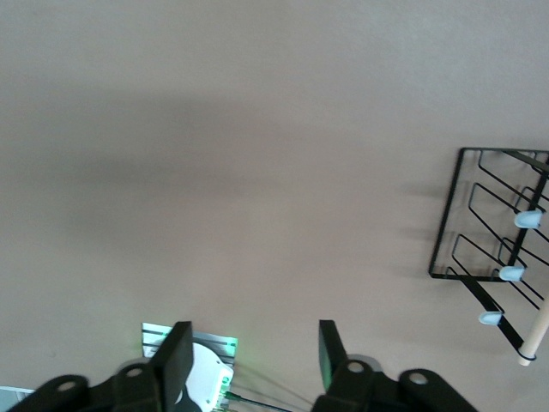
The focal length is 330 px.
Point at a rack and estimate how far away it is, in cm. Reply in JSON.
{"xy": [492, 240], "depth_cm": 53.9}
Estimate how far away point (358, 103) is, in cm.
46.3
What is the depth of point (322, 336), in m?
0.139
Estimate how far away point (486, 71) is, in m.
0.436
